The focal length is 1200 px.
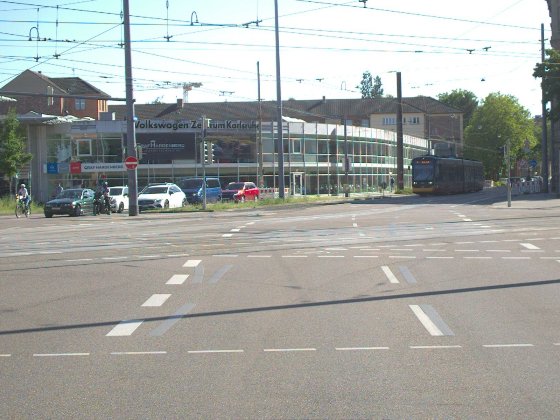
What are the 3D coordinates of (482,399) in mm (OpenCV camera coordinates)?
(1461, 1356, 8619)

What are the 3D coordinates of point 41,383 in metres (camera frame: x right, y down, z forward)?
(-1.85, 1.34, 9.37)

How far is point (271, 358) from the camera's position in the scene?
35.5ft

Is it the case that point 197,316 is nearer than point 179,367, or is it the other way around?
point 179,367

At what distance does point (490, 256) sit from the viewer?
23.2 meters

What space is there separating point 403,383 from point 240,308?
5755 mm

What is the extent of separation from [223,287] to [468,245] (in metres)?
9.79

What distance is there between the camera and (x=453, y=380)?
9.54 meters

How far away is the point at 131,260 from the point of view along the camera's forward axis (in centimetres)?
2244

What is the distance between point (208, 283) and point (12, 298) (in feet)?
10.7

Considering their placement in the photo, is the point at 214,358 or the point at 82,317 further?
the point at 82,317

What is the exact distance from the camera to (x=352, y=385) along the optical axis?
9.19 m

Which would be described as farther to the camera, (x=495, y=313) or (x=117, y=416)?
(x=495, y=313)

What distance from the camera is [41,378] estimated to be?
31.7 ft

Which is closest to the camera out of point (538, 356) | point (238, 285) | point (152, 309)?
point (538, 356)

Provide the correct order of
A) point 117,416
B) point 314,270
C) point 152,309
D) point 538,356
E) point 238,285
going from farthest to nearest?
point 314,270, point 238,285, point 152,309, point 538,356, point 117,416

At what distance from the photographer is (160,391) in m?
9.05

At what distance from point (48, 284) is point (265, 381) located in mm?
9395

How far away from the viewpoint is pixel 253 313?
14.5 meters

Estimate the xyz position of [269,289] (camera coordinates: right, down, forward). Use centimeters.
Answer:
(-15, 114, 1743)

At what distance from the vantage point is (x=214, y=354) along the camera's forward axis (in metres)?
11.0

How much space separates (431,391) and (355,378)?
767 millimetres

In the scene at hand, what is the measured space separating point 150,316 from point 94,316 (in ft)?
2.19
